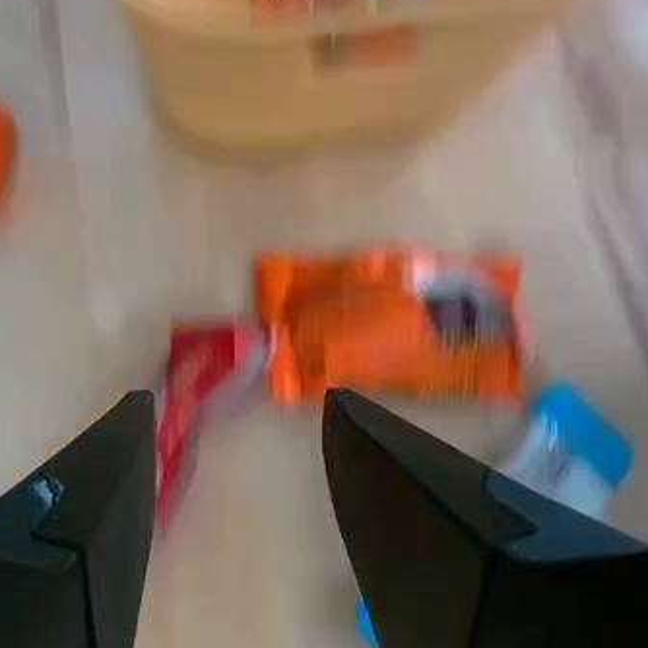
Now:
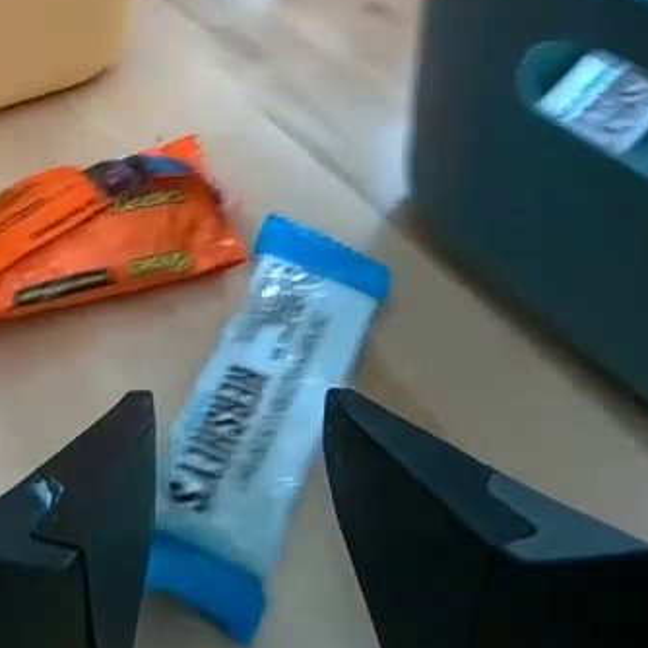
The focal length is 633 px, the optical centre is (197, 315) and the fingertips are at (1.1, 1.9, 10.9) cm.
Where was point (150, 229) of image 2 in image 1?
[452, 355]
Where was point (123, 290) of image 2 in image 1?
[417, 399]
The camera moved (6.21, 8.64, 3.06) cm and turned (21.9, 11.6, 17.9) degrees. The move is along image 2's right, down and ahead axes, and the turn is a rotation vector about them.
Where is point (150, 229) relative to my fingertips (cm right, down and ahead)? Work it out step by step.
Same point in image 1: (452, 355)
Lens distortion: small
Without the rotation = (452, 355) rotated by (-21.9, -11.6, -17.9) degrees = (365, 537)
Parallax in y = 537 − 229 = 308 px
Pixels from centre = 537 − 315 = 222 px
Depth = (focal length × move down − pixels from centre × move ahead) / parallax = (633 × 8.64 − 222 × 3.06) / 308 = (5469.12 − 679.32) / 308 = 4789.8 / 308 = 15.6 cm
Right of the camera = (x − centre x) × depth / focal length = (150 − 197) × 15.6 / 633 = -1.2 cm
Down from the camera = (y − centre y) × depth / focal length = (229 − 315) × 15.6 / 633 = -2.1 cm
Offset = (right, down, depth) − fingertips = (-1.2, -2.1, 15.6) − (1.1, 1.9, 10.9) = (-2.3, -4.0, 4.7) cm
If I closed now, would that point be between the fingertips? no
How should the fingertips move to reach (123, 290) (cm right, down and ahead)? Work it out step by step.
Same point in image 1: (417, 399)
Lens distortion: small
Without the rotation = (417, 399) rotated by (-21.9, -11.6, -17.9) degrees = (353, 596)
Parallax in y = 596 − 290 = 306 px
Pixels from centre = 596 − 315 = 281 px
Depth = (focal length × move down − pixels from centre × move ahead) / parallax = (633 × 8.64 − 281 × 3.06) / 306 = (5469.12 − 859.86) / 306 = 4609.26 / 306 = 15.1 cm
Right of the camera = (x − centre x) × depth / focal length = (123 − 197) × 15.1 / 633 = -1.8 cm
Down from the camera = (y − centre y) × depth / focal length = (290 − 315) × 15.1 / 633 = -0.6 cm
Offset = (right, down, depth) − fingertips = (-1.8, -0.6, 15.1) − (1.1, 1.9, 10.9) = (-2.9, -2.5, 4.2) cm
If I closed now, would that point be between the fingertips? no
